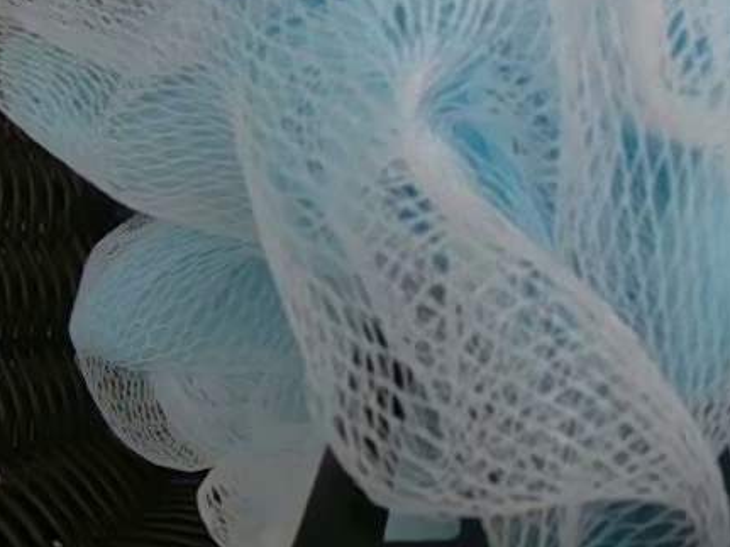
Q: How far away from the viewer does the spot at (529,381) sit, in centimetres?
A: 10.1 centimetres
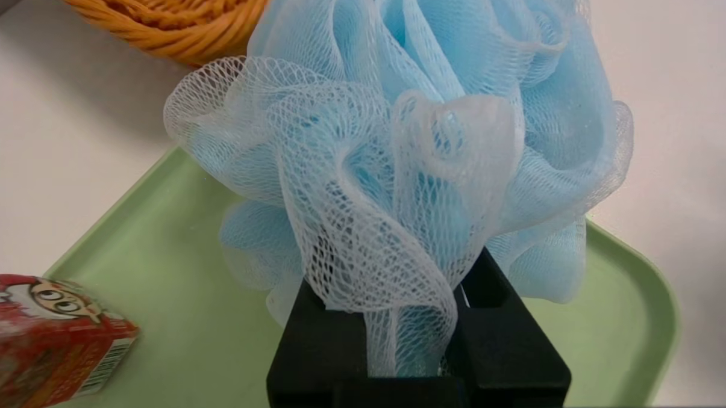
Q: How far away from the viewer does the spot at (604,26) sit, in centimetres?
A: 26.3 centimetres
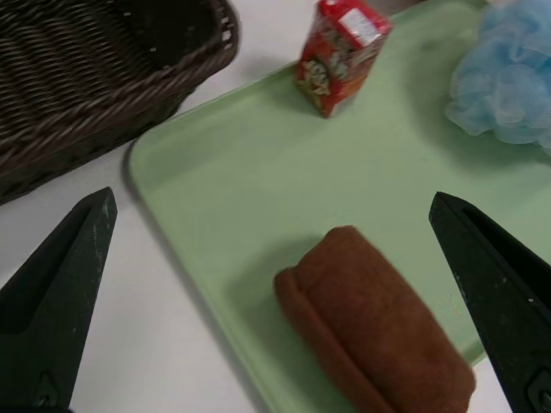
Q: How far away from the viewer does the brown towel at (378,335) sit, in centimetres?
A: 24.2 centimetres
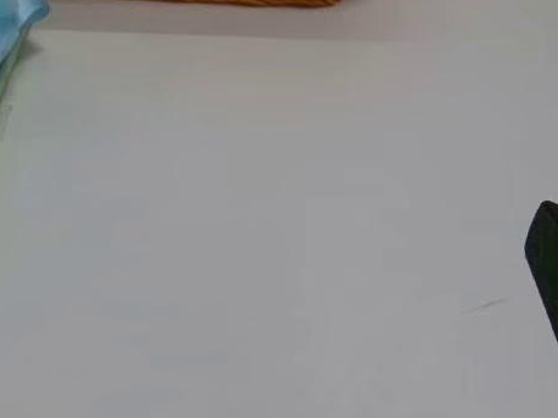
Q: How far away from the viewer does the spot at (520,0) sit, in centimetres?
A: 50.8 centimetres
